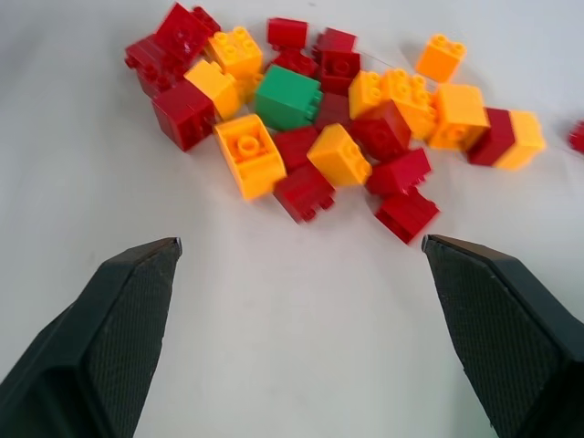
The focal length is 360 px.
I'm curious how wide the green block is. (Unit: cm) 4.1
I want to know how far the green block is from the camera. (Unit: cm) 23.6
